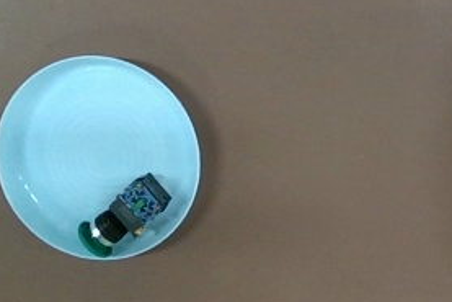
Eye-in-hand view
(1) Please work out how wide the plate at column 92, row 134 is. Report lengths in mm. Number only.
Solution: 182
